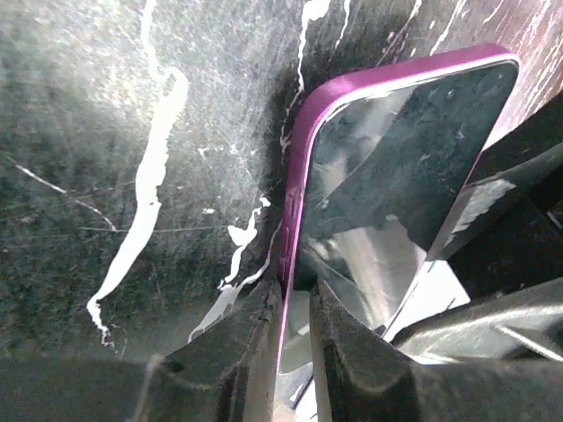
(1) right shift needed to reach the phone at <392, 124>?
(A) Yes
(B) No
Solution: A
